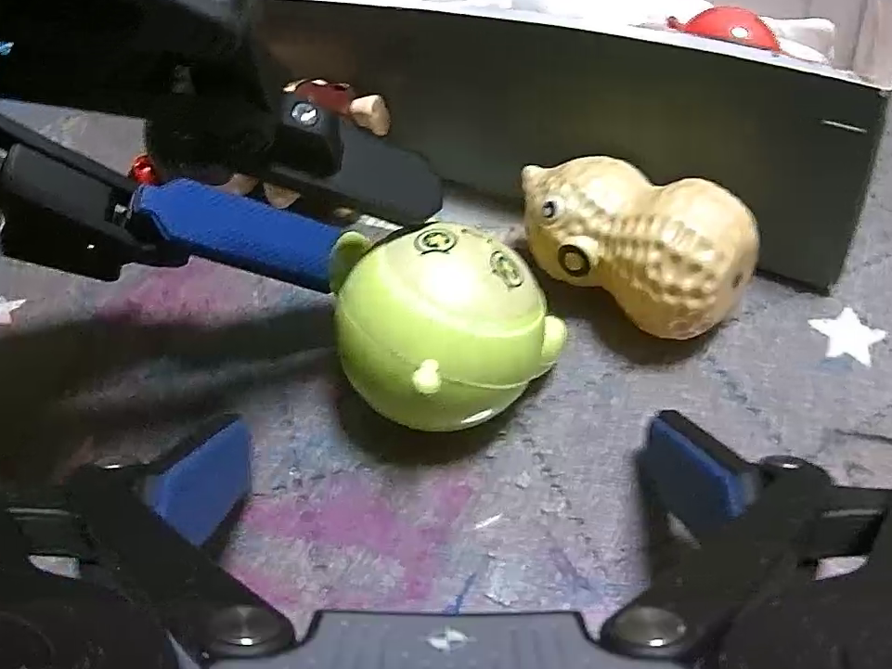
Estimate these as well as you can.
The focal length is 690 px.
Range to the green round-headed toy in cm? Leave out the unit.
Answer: 14.0
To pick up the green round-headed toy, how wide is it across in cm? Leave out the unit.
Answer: 4.7
